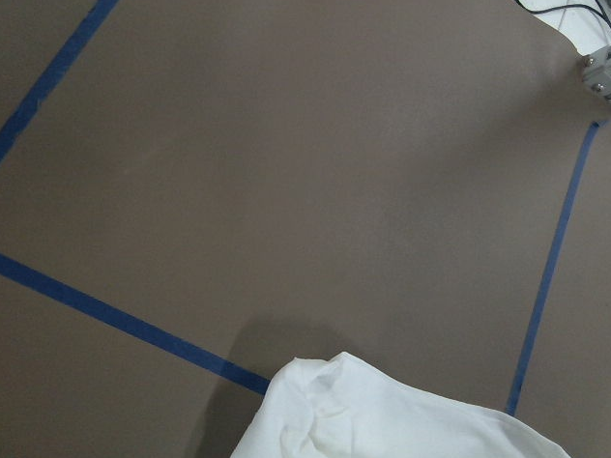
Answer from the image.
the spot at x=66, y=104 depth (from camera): 27.2 centimeters
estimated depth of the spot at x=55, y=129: 26.8 centimeters
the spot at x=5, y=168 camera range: 25.6 centimeters
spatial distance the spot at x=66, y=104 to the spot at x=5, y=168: 5.1 centimeters
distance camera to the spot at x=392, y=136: 35.1 centimeters
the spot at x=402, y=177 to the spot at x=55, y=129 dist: 23.9 centimeters
